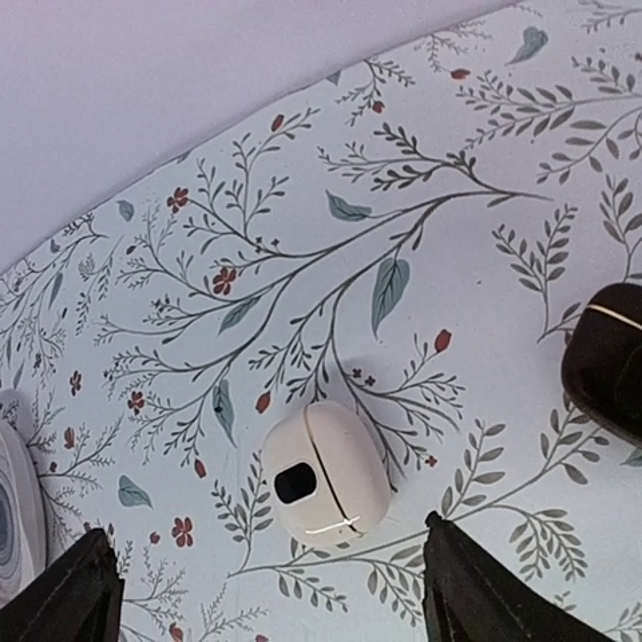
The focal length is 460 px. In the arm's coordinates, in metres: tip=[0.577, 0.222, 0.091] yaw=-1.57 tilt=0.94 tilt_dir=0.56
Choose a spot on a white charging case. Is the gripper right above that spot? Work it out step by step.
White charging case: pixel (323, 467)
Going straight down, the gripper lands at: (387, 513)
Offset right in the image ≈ -0.019 m
Offset up in the image ≈ 0.019 m
Image right, in the arm's axes = (cos(yaw), sin(yaw)) = (cos(-1.57), sin(-1.57)) = (0.001, -1.000)
Image up, in the arm's axes = (-sin(yaw), cos(yaw)) = (1.000, 0.001)
Move = offset right * image right + offset up * image up = -0.019 * (0.001, -1.000) + 0.019 * (1.000, 0.001) = (0.019, 0.019) m
Goal = tip + move = (0.577, 0.222) + (0.019, 0.019) = (0.596, 0.241) m
Length of the move = sqrt(0.019^2 + 0.019^2) = 0.027 m
Lined up (within 0.02 m)? 0.027 >= 0.02, so no
